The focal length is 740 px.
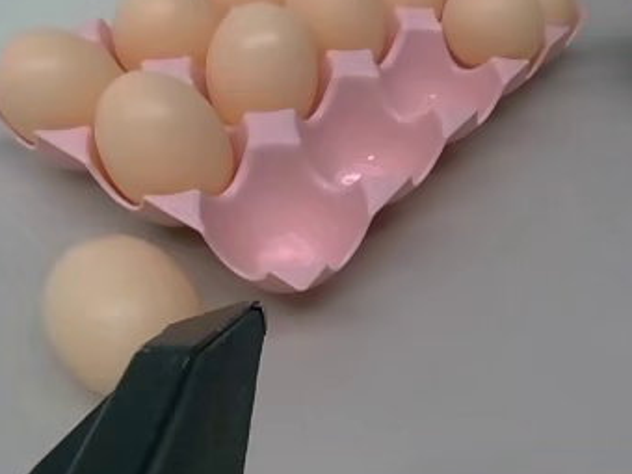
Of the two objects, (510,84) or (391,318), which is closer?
(391,318)

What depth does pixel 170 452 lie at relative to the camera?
68 millimetres

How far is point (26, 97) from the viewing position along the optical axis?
24.1cm

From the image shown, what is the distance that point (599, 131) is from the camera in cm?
31.2

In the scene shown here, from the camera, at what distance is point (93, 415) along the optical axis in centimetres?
7.5

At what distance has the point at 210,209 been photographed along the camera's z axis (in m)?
0.224

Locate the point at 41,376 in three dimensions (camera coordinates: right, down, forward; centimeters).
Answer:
(-7.4, 3.8, 20.7)

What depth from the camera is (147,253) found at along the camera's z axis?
0.202 metres

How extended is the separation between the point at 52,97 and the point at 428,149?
0.120m

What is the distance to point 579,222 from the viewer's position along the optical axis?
26.7cm

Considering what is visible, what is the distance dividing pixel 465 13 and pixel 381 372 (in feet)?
0.495

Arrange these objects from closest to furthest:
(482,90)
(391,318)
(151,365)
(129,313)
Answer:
(151,365) → (129,313) → (391,318) → (482,90)

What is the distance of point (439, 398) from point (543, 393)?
3.1 centimetres

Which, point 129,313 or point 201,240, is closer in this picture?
point 129,313

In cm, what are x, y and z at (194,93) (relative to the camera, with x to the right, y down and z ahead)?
(-3.7, -4.4, 23.6)

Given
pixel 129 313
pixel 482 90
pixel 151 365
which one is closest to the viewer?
pixel 151 365

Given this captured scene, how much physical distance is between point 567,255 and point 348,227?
0.083m

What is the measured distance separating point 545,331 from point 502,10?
0.132m

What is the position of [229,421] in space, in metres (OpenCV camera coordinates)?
(-0.010, 0.022, 0.086)

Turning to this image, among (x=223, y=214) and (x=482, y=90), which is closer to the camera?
(x=223, y=214)

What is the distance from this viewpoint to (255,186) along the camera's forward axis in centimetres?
23.7

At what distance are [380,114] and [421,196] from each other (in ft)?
0.111

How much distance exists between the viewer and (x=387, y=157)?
264 mm
